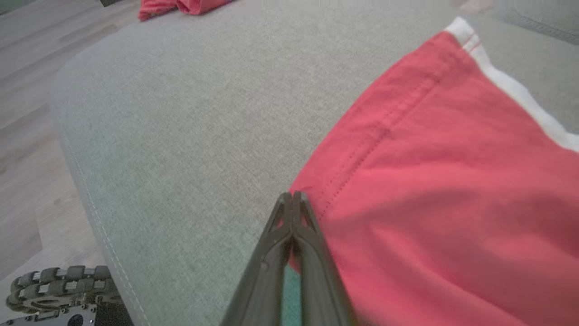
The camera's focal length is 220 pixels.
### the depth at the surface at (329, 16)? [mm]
About 254 millimeters from the camera.

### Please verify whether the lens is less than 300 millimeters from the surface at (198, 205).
Yes.

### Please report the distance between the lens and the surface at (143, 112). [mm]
It's 211 millimeters away.

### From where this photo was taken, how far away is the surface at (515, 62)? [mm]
Looks like 182 millimeters.

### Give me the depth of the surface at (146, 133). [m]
It's roughly 0.195 meters from the lens.

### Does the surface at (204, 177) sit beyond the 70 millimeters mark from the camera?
Yes.

